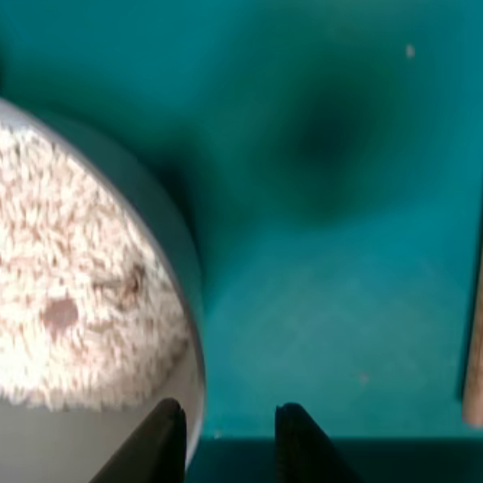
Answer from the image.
Distance and direction, both horizontal and vertical, from the gripper's aim to the rice at pixel (38, 298)? -> Correction is 5.5 centimetres to the left and 0.2 centimetres up.
How far to go forward till I'm level with the rice at pixel (38, 298)? -> Approx. 4.6 centimetres.
